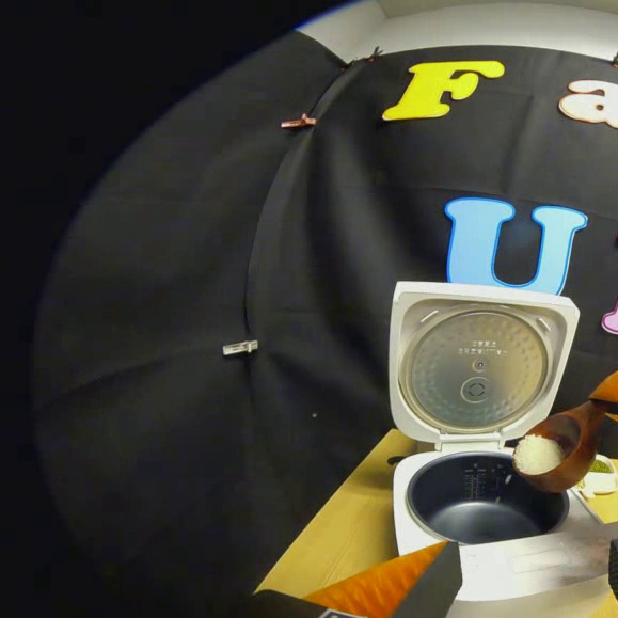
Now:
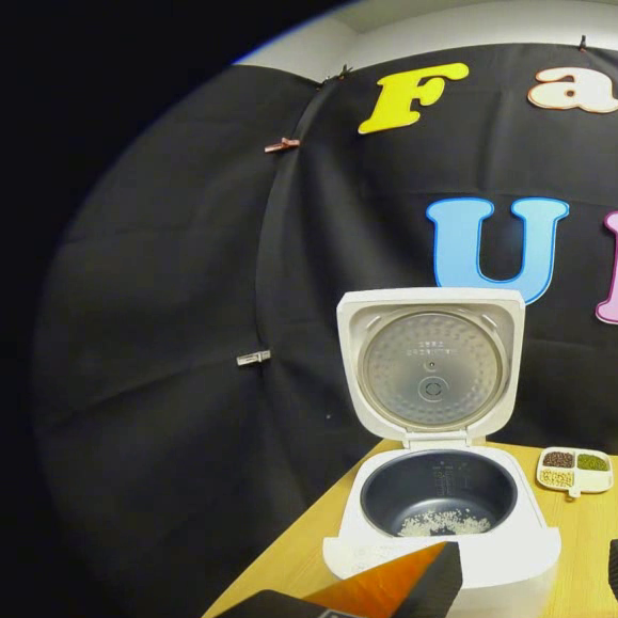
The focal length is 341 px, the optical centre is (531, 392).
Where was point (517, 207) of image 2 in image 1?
[537, 214]
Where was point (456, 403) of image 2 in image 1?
[495, 406]
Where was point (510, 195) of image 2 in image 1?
[532, 201]
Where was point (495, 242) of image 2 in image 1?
[512, 246]
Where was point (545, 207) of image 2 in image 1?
[565, 217]
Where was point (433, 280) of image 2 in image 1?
[446, 278]
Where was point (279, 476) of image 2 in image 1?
[260, 477]
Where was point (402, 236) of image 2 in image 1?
[415, 230]
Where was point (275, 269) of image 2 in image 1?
[273, 253]
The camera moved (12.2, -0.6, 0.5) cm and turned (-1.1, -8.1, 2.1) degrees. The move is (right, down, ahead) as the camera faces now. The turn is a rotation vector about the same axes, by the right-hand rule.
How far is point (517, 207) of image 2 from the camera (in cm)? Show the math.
Same point in image 1: (537, 214)
Lens distortion: too large to triangulate
Depth ≈ 64.2 cm
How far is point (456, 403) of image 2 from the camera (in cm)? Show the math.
Same point in image 1: (495, 406)
Lens distortion: small
Corrected for the turn = (495, 406) rotated by (1.1, 8.1, -2.1) degrees = (544, 400)
Shift in x = 544 - 456 = 88 px
Pixels from centre = 544 - 531 = 13 px
Depth = (focal length * move right - pixels from centre * move ahead) / shift = (341 * 12.2 - 13 * 0.5) / 88 = (4160.2 - 6.5) / 88 = 4153.7 / 88 = 47.2 cm
